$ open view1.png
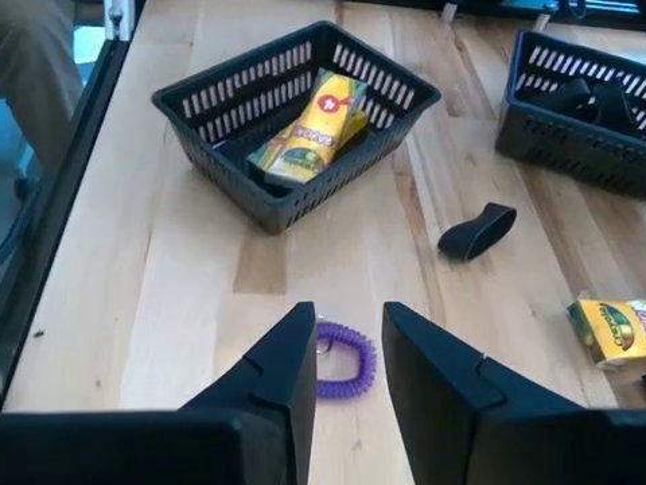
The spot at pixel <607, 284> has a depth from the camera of 287 mm.
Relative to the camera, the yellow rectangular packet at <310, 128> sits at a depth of 280 mm.
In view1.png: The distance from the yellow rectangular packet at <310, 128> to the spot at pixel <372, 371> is 153 mm.
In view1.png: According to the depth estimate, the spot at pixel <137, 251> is 256 mm from the camera.
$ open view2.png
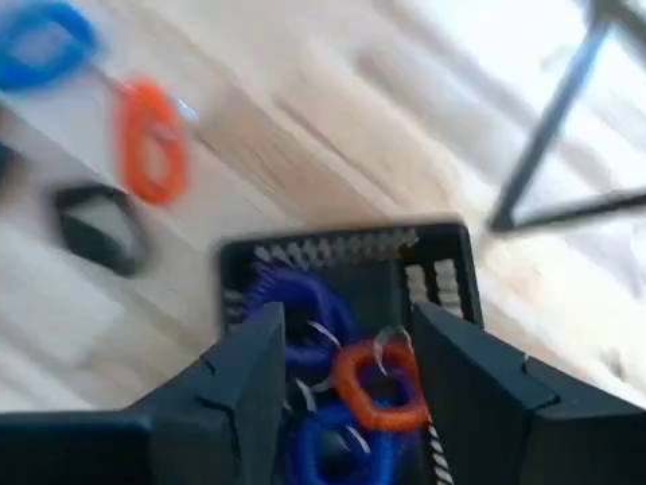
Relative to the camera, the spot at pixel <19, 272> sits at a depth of 201 mm.
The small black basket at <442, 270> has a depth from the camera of 212 mm.
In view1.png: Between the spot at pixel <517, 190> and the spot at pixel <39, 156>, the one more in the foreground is the spot at pixel <517, 190>.
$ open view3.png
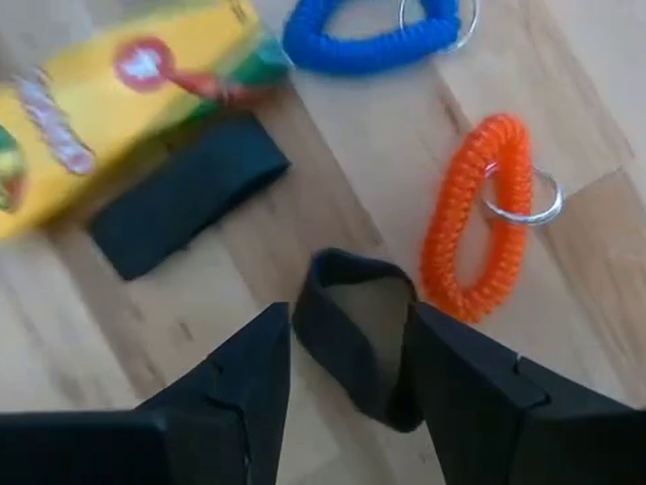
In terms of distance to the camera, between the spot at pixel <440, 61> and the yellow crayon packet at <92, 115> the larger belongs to the spot at pixel <440, 61>.
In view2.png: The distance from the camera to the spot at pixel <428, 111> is 260 mm.
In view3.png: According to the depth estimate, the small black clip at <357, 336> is 122 mm from the camera.
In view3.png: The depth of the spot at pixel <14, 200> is 112 mm.
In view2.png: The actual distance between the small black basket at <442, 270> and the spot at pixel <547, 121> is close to 140 mm.
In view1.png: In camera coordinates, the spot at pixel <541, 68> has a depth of 372 mm.
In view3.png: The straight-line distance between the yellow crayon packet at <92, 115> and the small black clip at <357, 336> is 93 mm.
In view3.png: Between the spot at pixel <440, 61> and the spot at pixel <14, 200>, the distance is 132 mm.
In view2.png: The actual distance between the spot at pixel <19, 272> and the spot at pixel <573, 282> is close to 304 mm.
